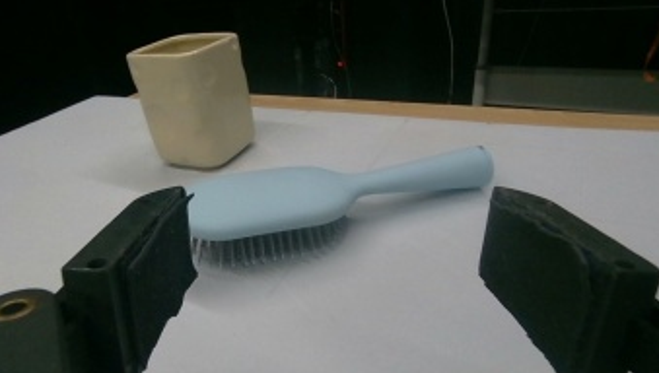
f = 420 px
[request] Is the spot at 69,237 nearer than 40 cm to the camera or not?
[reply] yes
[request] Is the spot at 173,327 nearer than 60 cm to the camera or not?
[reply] yes
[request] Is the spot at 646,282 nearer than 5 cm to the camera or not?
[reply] no
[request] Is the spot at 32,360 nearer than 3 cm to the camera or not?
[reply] no
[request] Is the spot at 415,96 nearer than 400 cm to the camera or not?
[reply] yes
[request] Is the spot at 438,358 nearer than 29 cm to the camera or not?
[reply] yes
